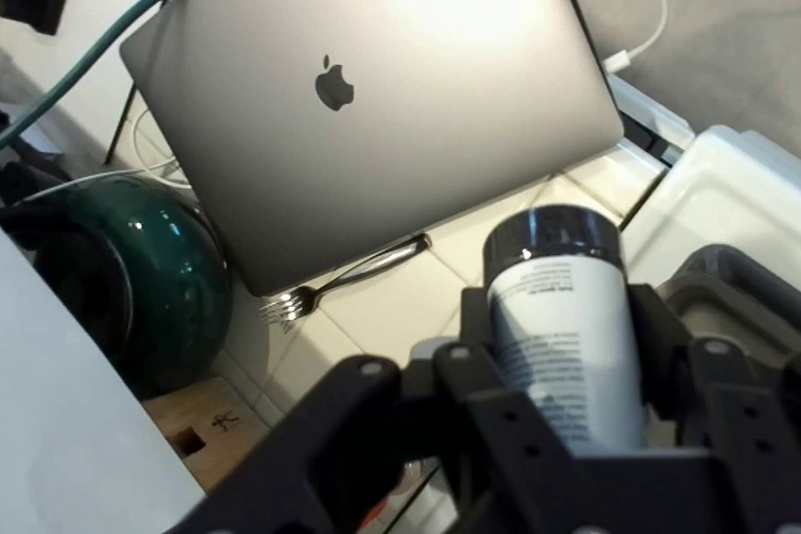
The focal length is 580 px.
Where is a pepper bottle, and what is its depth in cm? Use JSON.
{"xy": [570, 351], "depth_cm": 13.6}
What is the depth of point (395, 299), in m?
0.491
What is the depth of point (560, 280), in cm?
14.7
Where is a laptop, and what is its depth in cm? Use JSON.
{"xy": [386, 119], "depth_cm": 43.4}
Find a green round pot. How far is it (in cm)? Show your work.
Location: (155, 272)
Edge pixels: (71, 183), (212, 361)
Size in the image = sqrt((212 - 71)^2 + (361 - 183)^2) = 227 px
True size ≈ 21.4 cm
Depth = focal length * true size / size in the image = 580 * 21.4 / 227 = 54.7 cm
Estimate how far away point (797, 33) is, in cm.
113.4
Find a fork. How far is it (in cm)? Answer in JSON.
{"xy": [355, 276], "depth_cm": 49.9}
